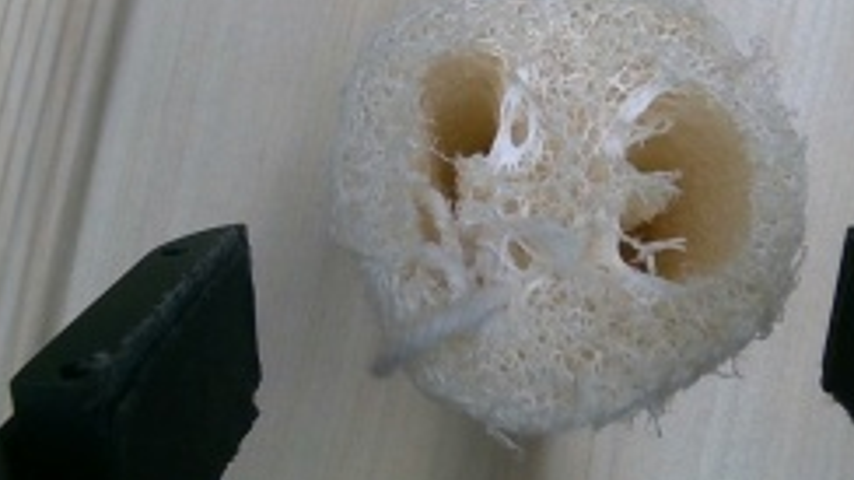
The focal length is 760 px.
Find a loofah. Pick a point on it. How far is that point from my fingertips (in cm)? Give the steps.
Where the fingertips would meet: pixel (541, 271), depth: about 11.4 cm
Loofah: pixel (572, 176), depth: about 9.5 cm
Ahead = object depth - fingertip depth = 9.5 - 11.4 = -1.9 cm
Right of the fingertips: about 0.2 cm
Down from the fingertips: about -1.3 cm
Straight-line distance = sqrt(ahead^2 + right^2 + down^2) = sqrt((-1.9)^2 + 0.2^2 + (-1.3)^2) = 2.3 cm
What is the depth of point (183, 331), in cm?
7.7
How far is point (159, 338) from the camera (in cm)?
7.3
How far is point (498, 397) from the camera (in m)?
0.088
